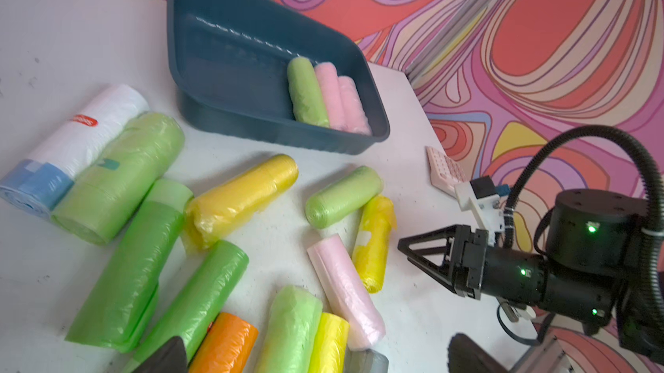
> How far is the light green roll at pixel <348, 193> from where the fingertips are (mm)? Answer in JSON.
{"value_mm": 312}
> How far do the fingertips need to slide left or right to match up with the pink roll at pixel <348, 297> (mm)? Answer in JSON. Count right as positive.
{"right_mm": 42}
> Teleop check — nudging the hand 400 millimeters forward, would it still be short of the pink roll at pixel <348, 297>? Answer in JSON.
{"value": false}
